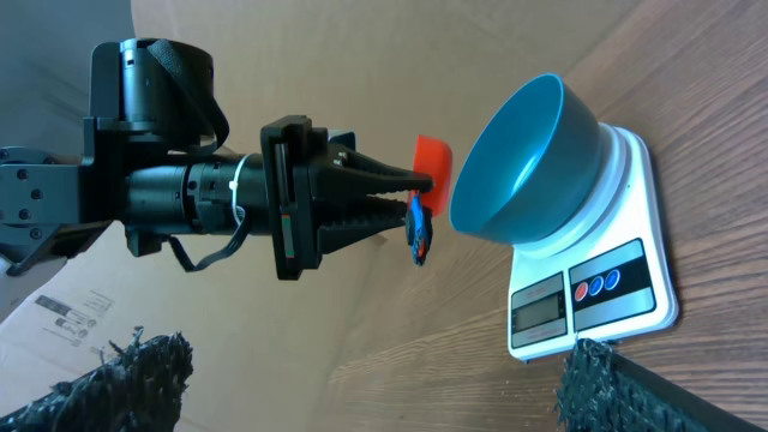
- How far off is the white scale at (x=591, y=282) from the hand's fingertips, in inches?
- It measures 10.4 inches.
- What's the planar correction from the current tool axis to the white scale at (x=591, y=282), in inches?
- The gripper should go 6.4 inches to the right and 4.0 inches down.
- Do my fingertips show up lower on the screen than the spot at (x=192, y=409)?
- Nope.
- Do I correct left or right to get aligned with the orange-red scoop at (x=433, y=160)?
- Right.
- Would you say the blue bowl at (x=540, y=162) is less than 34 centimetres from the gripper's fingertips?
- yep
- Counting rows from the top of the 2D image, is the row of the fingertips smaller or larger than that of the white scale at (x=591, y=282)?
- The row number is larger for the fingertips.
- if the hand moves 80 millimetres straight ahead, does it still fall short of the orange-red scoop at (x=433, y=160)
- yep
